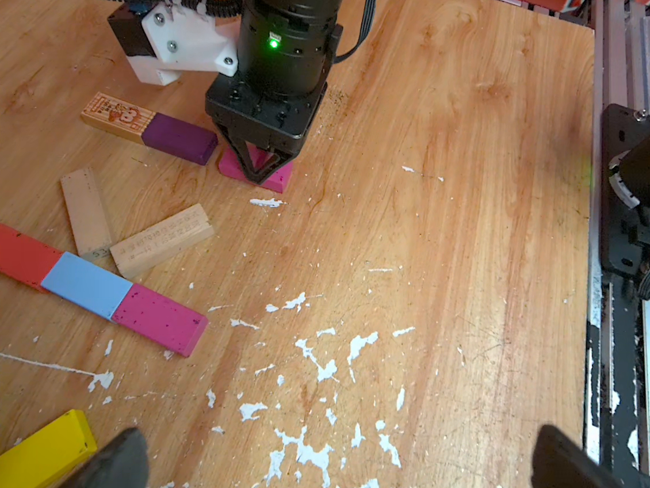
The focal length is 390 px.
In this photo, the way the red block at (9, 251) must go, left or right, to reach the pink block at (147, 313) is right.
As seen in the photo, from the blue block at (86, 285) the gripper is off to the right.
